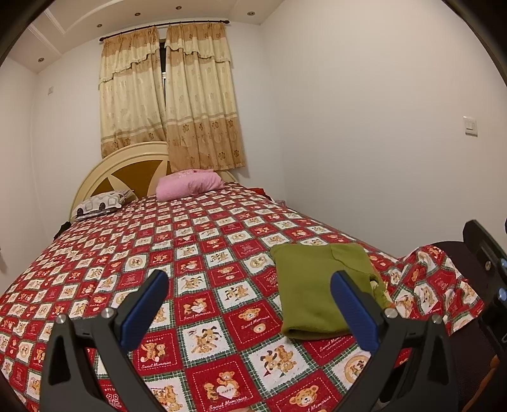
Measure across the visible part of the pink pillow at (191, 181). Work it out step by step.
Real size ≈ 52.7 cm
Edges: (155, 189), (220, 176)
Size in the image = √((220 − 155)² + (189 − 176)²) = 66 px
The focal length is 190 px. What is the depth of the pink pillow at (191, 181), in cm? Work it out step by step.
Depth = focal length × real size / size in the image = 190 × 52.7 / 66 = 151.7 cm
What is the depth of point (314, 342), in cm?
25.2
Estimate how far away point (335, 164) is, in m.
1.50
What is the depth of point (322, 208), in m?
1.81
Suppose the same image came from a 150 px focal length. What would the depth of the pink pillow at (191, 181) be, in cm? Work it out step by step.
Depth = focal length × real size / size in the image = 150 × 52.7 / 66 = 119.8 cm
